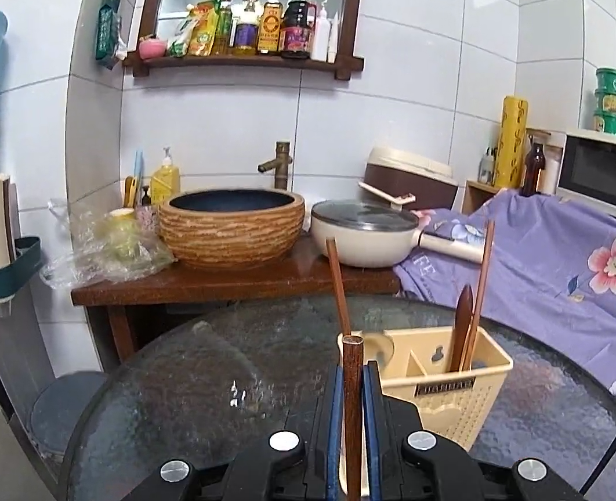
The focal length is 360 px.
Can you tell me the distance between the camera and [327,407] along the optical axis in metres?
0.09

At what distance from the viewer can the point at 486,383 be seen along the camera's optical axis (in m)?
0.25

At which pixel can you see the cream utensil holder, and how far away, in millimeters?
(449, 389), 248 millimeters

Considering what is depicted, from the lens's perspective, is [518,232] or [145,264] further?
[518,232]

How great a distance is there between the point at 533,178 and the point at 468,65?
0.53 metres

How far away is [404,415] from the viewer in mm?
85

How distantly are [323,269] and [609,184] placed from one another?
0.87 m

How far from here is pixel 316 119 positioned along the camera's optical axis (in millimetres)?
1141

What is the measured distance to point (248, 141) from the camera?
1122 mm

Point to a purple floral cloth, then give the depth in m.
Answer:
(588, 285), 0.694 m

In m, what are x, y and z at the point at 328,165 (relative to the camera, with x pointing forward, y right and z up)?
(1.200, 0.064, 0.293)

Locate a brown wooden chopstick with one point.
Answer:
[353, 471]

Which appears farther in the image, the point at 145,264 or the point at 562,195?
the point at 562,195

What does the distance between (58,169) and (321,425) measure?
33.63 inches

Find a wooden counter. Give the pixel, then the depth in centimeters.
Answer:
(228,285), 76.0 centimeters

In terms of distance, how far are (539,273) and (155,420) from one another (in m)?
0.91

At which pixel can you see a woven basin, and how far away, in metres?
(231, 227), 0.759 metres

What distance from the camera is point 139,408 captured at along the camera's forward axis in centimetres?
39.2

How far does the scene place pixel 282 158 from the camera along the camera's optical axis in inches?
42.06

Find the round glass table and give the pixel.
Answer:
(170, 401)

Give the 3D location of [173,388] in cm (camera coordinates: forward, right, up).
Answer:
(43.9, -19.1, -18.3)

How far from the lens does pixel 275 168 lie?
1.07m

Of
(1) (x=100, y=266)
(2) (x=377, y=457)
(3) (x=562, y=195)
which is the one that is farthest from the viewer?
(3) (x=562, y=195)
